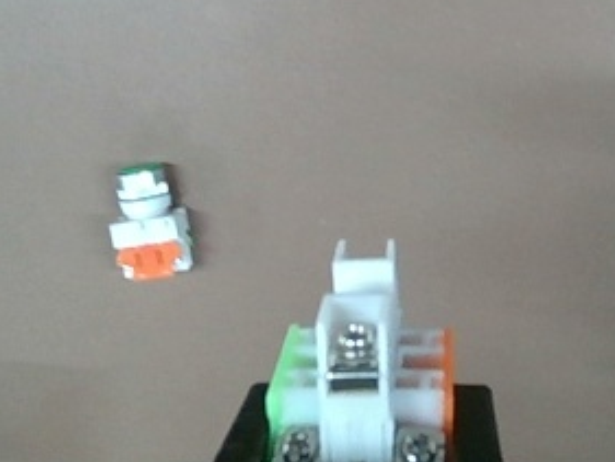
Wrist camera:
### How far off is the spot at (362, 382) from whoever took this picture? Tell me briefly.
5.2 in from the camera.

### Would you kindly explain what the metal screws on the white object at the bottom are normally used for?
Screws like these are normally used to fasten parts together or clamp wires in place.

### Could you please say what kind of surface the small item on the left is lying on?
It is lying on a plain, flat brown surface.

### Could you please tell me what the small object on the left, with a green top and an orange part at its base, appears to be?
It appears to be a push-button electrical switch.

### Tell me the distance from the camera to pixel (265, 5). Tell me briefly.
19.0 in.

